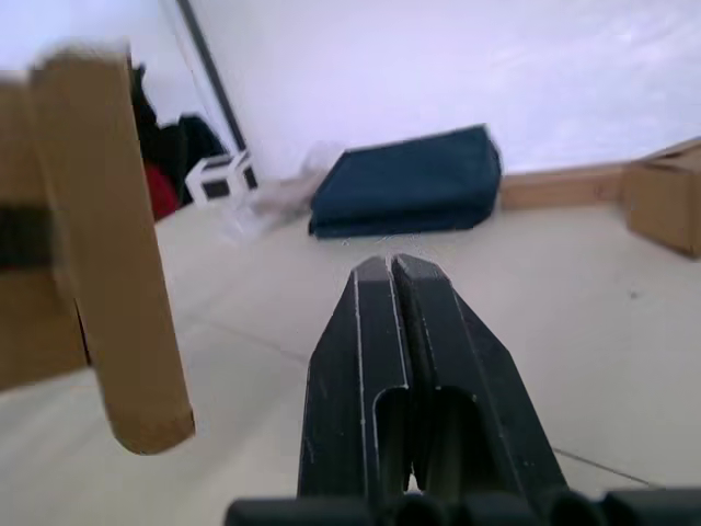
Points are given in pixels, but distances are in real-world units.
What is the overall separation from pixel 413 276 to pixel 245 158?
81.0cm

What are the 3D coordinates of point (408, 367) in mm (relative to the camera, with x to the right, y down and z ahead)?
(8, 16, 62)

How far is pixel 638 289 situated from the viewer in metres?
0.32

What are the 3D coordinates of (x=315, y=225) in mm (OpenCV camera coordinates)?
(-46, -46, 561)

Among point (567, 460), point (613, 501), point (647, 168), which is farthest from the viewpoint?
point (647, 168)

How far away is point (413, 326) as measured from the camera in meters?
0.07

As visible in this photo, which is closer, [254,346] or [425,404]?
[425,404]

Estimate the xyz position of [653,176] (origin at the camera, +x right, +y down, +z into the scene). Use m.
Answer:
(0.231, -0.064, 0.323)

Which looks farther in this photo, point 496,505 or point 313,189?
point 313,189

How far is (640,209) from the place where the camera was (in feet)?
1.13

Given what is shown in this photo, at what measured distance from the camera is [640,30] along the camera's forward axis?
0.52 meters

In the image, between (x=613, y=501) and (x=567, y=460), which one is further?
(x=567, y=460)

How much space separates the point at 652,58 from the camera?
0.53 meters

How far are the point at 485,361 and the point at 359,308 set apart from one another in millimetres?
22

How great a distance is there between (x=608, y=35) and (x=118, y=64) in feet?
2.11

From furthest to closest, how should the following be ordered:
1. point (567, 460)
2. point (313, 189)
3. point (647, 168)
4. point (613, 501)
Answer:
point (313, 189) → point (647, 168) → point (567, 460) → point (613, 501)

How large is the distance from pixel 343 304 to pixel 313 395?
0.02 meters

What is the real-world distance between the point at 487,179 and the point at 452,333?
0.44 metres

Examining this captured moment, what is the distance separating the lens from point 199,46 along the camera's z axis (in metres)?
1.00

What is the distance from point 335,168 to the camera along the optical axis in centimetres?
62.1

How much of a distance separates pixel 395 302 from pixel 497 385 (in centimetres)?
2.1

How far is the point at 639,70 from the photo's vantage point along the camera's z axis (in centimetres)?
54.1

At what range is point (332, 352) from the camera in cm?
6.6
